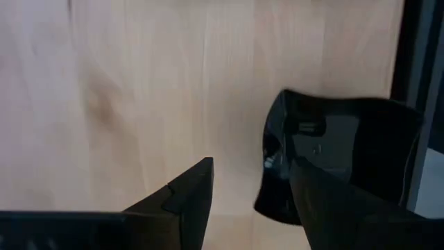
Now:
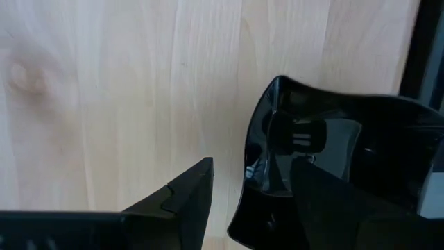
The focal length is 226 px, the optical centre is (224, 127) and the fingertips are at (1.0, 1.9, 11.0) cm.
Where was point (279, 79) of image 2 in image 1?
[285, 92]
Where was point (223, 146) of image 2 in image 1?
[245, 141]
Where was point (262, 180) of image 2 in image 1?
[279, 169]
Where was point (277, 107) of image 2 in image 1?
[286, 112]
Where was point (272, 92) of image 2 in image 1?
[281, 101]
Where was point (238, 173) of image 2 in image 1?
[259, 163]
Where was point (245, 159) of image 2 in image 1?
[263, 152]
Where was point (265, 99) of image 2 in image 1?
[276, 106]
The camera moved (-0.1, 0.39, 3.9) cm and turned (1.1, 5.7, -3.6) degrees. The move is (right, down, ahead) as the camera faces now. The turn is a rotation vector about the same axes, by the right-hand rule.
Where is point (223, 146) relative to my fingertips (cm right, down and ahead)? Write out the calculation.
In image 1: (245, 141)
Lens distortion: small
Without the rotation = (245, 141) rotated by (-1.1, -5.7, 3.6) degrees = (221, 146)
Shift in x = 221 − 223 = -2 px, too small to triangulate
Depth ≈ 14.7 cm
Right of the camera = (x − centre x) × depth / focal length = (223 − 224) × 14.7 / 226 = -0.1 cm
Down from the camera = (y − centre y) × depth / focal length = (146 − 127) × 14.7 / 226 = 1.2 cm
Offset = (right, down, depth) − fingertips = (-0.1, 1.2, 14.7) − (1.0, 1.9, 11.0) = (-1.1, -0.7, 3.7) cm
Between the fingers? no
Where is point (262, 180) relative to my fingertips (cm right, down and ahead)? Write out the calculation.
In image 1: (279, 169)
Lens distortion: small
Without the rotation = (279, 169) rotated by (-1.1, -5.7, 3.6) degrees = (253, 175)
Shift in x = 253 − 262 = -9 px, too small to triangulate
Depth ≈ 13.0 cm
Right of the camera = (x − centre x) × depth / focal length = (262 − 224) × 13.0 / 226 = 2.2 cm
Down from the camera = (y − centre y) × depth / focal length = (180 − 127) × 13.0 / 226 = 3.0 cm
Offset = (right, down, depth) − fingertips = (2.2, 3.0, 13.0) − (1.0, 1.9, 11.0) = (1.2, 1.1, 2.0) cm
Between the fingers? no
